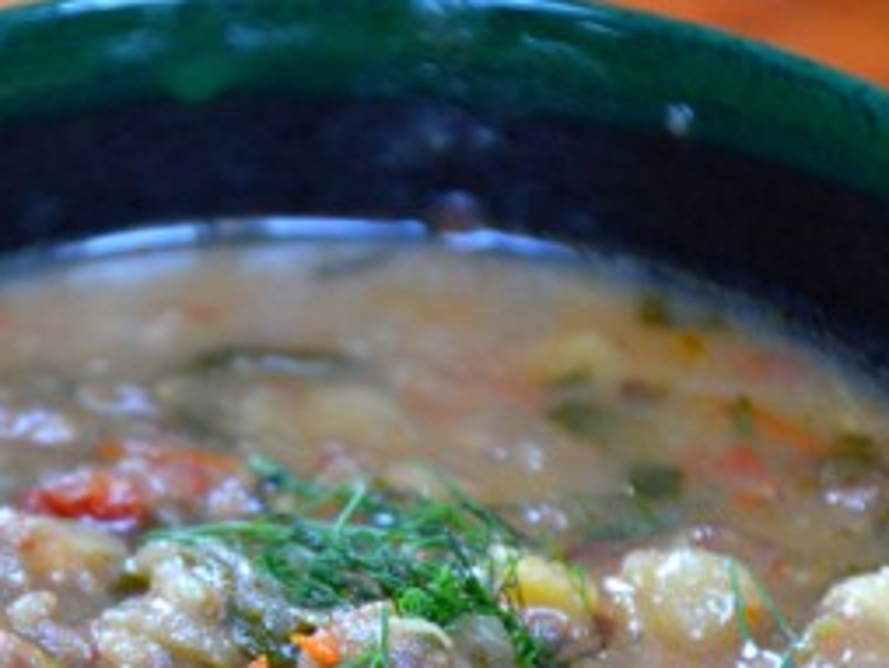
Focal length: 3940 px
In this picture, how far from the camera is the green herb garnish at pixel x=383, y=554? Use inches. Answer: 15.1in
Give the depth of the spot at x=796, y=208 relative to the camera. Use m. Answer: 0.431m
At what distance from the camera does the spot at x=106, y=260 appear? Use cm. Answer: 46.0cm
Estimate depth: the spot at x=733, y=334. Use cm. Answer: 44.8cm
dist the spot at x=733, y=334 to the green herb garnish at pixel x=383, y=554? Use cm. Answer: 8.1cm
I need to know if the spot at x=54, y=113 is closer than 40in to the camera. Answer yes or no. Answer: yes
